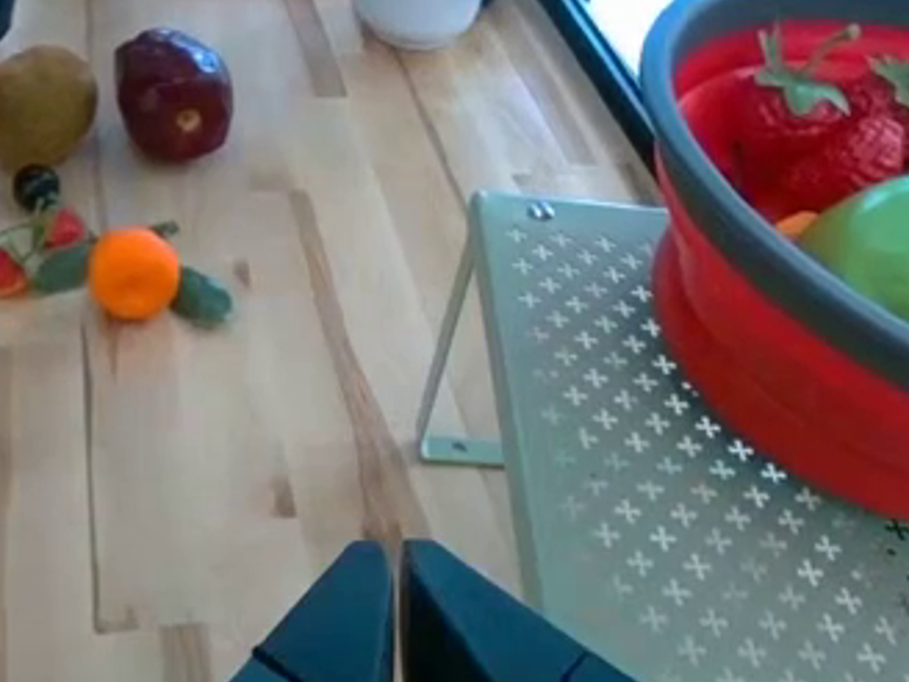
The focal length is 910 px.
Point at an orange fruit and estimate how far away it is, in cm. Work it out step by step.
Pixel: (131, 264)
Edges: (134, 228), (134, 320)
Apparent span = 320 - 228 = 92 px
Physical span ~ 4.3 cm
Distance = focal length * physical span / apparent span = 910 * 4.3 / 92 = 42.5 cm
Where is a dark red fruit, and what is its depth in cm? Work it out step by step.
Pixel: (175, 84)
Edges: (170, 30), (179, 158)
Apparent span = sqrt((179 - 170)**2 + (158 - 30)**2) = 128 px
Physical span ~ 6.9 cm
Distance = focal length * physical span / apparent span = 910 * 6.9 / 128 = 49.1 cm
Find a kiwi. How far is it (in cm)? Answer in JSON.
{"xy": [34, 98], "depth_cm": 47.7}
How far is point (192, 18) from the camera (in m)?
0.629
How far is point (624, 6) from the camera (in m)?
0.701
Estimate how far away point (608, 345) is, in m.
0.281
